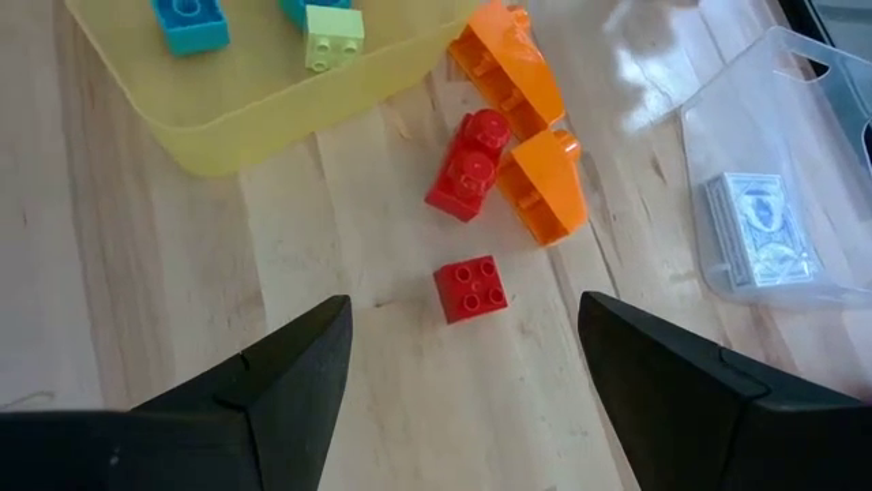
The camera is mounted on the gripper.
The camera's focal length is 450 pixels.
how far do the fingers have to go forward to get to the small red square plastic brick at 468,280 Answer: 12.7cm.
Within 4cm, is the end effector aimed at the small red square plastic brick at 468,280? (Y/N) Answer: N.
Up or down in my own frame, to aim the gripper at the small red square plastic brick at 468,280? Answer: Down.
